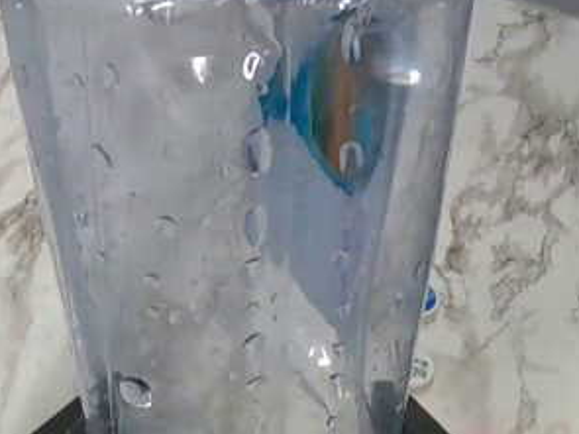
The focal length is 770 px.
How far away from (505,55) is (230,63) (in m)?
0.677

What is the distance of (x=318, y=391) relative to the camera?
0.091 meters

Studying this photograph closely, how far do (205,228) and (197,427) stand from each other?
26 millimetres

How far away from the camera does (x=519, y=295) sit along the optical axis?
56.5cm

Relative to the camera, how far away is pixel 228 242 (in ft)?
0.262

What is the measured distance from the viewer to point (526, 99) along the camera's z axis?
2.223 ft

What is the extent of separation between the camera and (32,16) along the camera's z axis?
0.077 meters

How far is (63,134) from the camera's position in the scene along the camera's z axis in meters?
0.079

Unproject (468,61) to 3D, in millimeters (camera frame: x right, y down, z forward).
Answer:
(159, -136, 703)

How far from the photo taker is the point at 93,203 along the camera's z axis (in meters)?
0.080

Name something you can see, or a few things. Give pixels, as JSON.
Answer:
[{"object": "clear bottle", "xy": [238, 273]}]

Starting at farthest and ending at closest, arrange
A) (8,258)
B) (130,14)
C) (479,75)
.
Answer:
1. (479,75)
2. (8,258)
3. (130,14)

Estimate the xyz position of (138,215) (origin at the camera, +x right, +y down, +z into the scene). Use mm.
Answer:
(-15, 0, 79)

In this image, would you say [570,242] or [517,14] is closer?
[570,242]

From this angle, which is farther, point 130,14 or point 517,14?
point 517,14

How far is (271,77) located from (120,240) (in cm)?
2.3

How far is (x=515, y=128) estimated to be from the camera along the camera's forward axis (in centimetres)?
65.8
